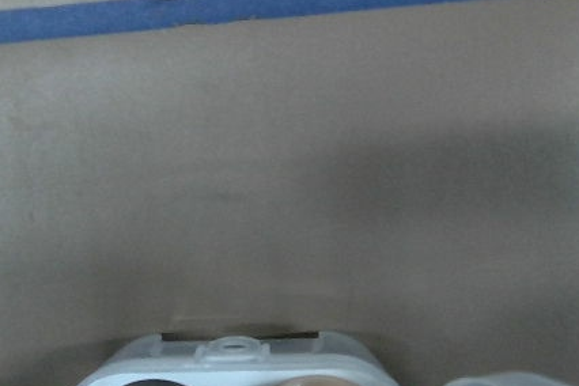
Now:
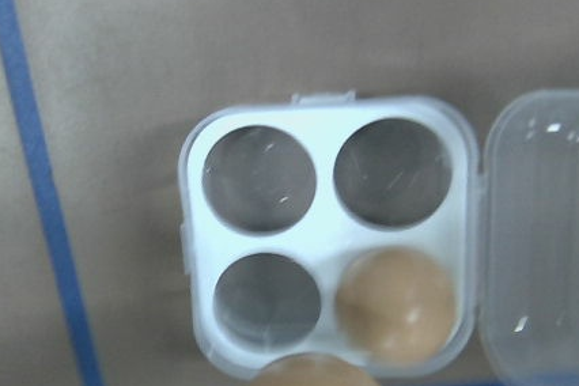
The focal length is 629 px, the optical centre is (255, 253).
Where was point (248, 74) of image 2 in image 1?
[154, 301]
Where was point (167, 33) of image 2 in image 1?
[62, 255]
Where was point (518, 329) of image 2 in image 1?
out of view
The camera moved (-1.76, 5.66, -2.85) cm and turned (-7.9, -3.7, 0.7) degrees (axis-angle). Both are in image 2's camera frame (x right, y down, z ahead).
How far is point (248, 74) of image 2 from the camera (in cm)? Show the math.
In image 1: (154, 301)
Lens distortion: small
Corrected for the turn = (154, 301) rotated by (7.9, 3.7, -0.7) degrees = (196, 215)
Shift in y = 215 − 74 = 141 px
Pixels from centre = 215 − 253 = -38 px
Depth = (focal length × move down − pixels from centre × move ahead) / shift = (629 × 5.66 − (-38) × (-2.85)) / 141 = (3560.14 − 108.3) / 141 = 3451.84 / 141 = 24.5 cm
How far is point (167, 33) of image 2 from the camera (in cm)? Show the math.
In image 1: (62, 255)
Lens distortion: small
Corrected for the turn = (62, 255) rotated by (7.9, 3.7, -0.7) degrees = (104, 171)
Shift in y = 171 − 33 = 138 px
Pixels from centre = 171 − 253 = -82 px
Depth = (focal length × move down − pixels from centre × move ahead) / shift = (629 × 5.66 − (-82) × (-2.85)) / 138 = (3560.14 − 233.7) / 138 = 3326.44 / 138 = 24.1 cm
